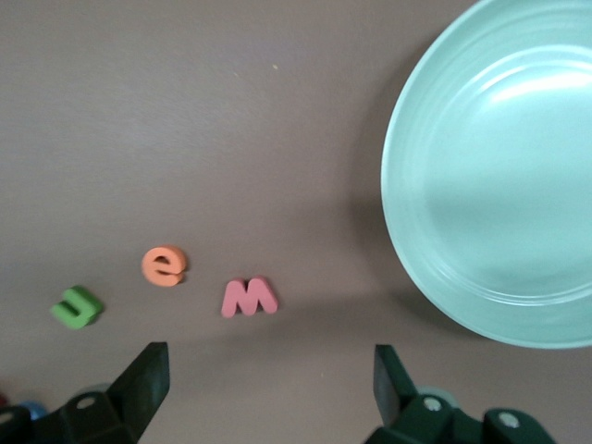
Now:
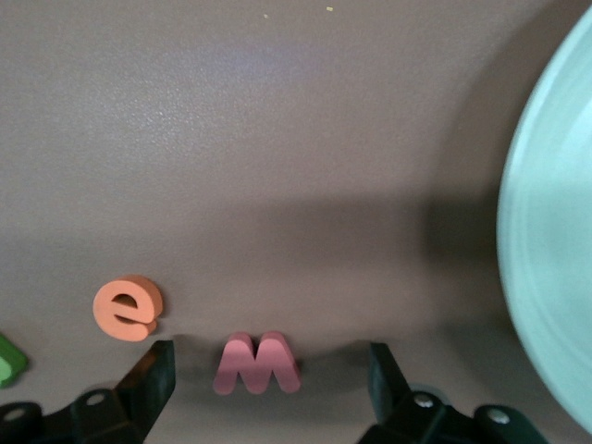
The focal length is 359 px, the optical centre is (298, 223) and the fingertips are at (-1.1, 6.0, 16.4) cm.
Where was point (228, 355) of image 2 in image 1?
[229, 292]
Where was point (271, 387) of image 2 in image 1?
[258, 310]
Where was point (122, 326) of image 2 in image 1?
[161, 277]
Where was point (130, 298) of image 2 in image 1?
[165, 258]
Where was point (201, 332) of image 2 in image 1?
[211, 278]
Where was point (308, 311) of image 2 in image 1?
[279, 261]
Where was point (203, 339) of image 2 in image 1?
[213, 283]
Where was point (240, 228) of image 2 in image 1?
[231, 210]
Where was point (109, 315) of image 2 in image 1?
[152, 271]
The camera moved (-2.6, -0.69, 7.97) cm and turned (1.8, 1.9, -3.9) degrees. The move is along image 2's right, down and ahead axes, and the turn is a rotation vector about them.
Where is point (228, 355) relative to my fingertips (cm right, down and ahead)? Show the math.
Match in image 1: (229, 292)
Lens distortion: small
Without the rotation = (229, 292) rotated by (-1.8, -1.9, 3.9) degrees = (211, 299)
Shift in y = 299 - 355 = -56 px
Pixels from centre = 299 - 223 = 76 px
Depth = (focal length · move down - pixels from centre · move ahead) / shift = (359 · (-0.69) - 76 · 7.97) / (-56) = (-247.71 - 605.72) / (-56) = -853.43 / (-56) = 15.2 cm
Right of the camera = (x - centre x) · depth / focal length = (228 - 298) · 15.2 / 359 = -3.0 cm
Down from the camera = (y - centre y) · depth / focal length = (355 - 223) · 15.2 / 359 = 5.6 cm
From the fingertips = (right, down, depth) - fingertips = (-3.0, 5.6, 15.2) - (-1.1, 6.0, 16.4) = (-1.9, -0.4, -1.2) cm
If I closed now, would that point be between the fingertips? yes
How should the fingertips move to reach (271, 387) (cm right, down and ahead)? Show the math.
Match in image 1: (258, 310)
Lens distortion: small
Without the rotation = (258, 310) rotated by (-1.8, -1.9, 3.9) degrees = (239, 319)
Shift in y = 319 - 387 = -68 px
Pixels from centre = 319 - 223 = 96 px
Depth = (focal length · move down - pixels from centre · move ahead) / shift = (359 · (-0.69) - 96 · 7.97) / (-68) = (-247.71 - 765.12) / (-68) = -1012.83 / (-68) = 14.9 cm
Right of the camera = (x - centre x) · depth / focal length = (271 - 298) · 14.9 / 359 = -1.1 cm
Down from the camera = (y - centre y) · depth / focal length = (387 - 223) · 14.9 / 359 = 6.8 cm
From the fingertips = (right, down, depth) - fingertips = (-1.1, 6.8, 14.9) - (-1.1, 6.0, 16.4) = (0.0, 0.8, -1.5) cm
If I closed now, would that point be between the fingertips? yes
